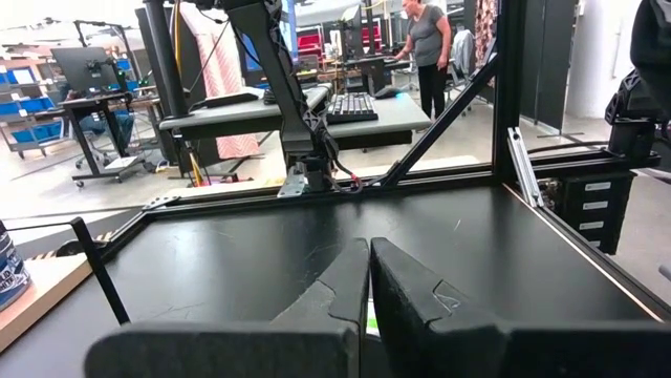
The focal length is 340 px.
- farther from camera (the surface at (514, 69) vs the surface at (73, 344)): the surface at (514, 69)
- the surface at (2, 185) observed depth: 433.4 cm
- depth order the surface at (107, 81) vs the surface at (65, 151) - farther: the surface at (65, 151)
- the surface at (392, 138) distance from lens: 96.1 cm
